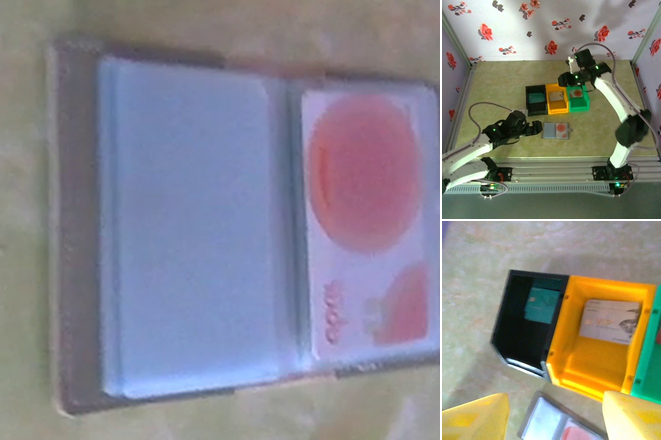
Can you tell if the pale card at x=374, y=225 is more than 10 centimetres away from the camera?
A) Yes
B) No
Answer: A)
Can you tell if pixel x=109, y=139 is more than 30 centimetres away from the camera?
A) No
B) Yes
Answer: A)
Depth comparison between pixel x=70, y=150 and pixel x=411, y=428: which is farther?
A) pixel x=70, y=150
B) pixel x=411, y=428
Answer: B)
